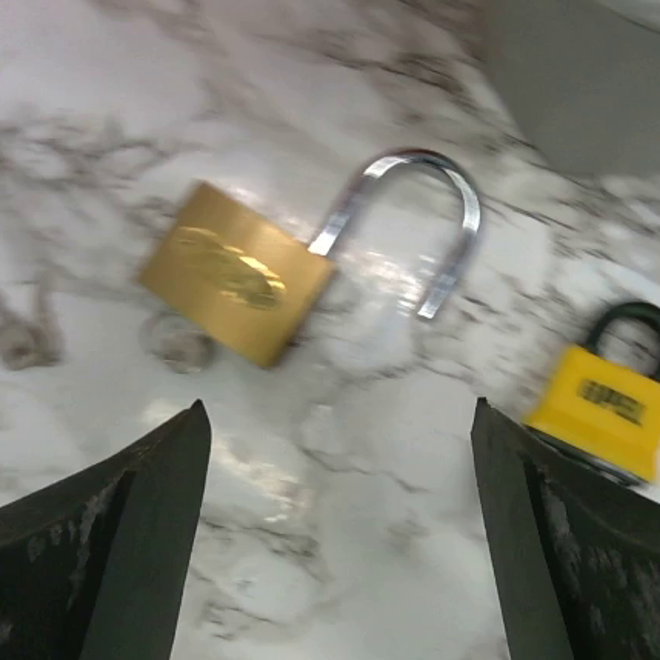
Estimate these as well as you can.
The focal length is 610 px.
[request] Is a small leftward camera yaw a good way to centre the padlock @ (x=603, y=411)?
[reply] No
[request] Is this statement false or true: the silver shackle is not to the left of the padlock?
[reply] False
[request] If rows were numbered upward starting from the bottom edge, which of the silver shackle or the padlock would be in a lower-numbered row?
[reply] The padlock
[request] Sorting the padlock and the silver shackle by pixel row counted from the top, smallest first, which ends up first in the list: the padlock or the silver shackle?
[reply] The silver shackle
